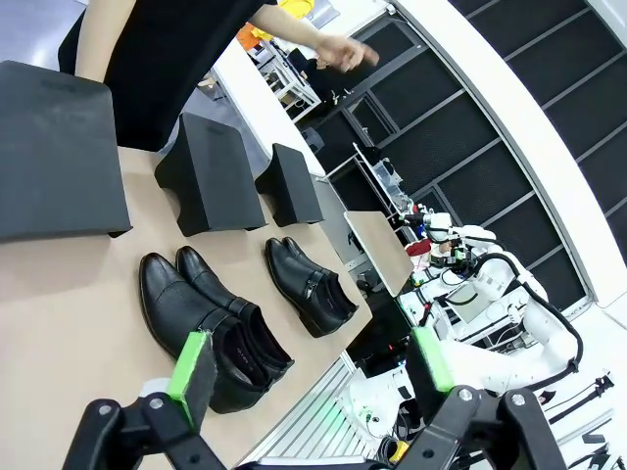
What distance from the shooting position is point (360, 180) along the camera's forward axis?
4671 mm

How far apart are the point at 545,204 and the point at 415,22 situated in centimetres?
279.7

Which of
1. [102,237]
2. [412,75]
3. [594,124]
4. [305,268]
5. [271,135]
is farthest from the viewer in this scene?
[412,75]

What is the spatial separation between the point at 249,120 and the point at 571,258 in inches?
152.27

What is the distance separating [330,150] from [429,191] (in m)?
1.48

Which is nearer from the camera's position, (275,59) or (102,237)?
(102,237)

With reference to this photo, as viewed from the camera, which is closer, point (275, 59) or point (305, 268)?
point (305, 268)

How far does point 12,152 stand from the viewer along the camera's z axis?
0.30m

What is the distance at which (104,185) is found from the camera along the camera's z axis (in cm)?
43.5

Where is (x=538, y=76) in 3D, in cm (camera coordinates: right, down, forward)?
(260.7, -189.4, 322.1)

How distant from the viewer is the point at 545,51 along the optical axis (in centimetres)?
312.7

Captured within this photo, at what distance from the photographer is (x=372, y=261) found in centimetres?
202.5

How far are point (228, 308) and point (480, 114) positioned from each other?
4.29 metres

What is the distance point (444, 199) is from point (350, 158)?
52.34 inches

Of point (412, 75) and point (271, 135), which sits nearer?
point (271, 135)

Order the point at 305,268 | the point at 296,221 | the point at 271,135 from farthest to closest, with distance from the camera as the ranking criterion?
the point at 271,135, the point at 296,221, the point at 305,268

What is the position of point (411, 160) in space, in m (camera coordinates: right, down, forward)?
(1.251, -1.017, 4.309)

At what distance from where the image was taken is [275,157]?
1.00 metres

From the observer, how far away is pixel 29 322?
0.31 meters

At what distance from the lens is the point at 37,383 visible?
11.14 inches

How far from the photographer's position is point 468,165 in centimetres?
398.5

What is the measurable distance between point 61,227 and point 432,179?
432.2cm

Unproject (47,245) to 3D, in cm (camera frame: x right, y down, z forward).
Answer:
(-35.6, 0.7, 38.4)
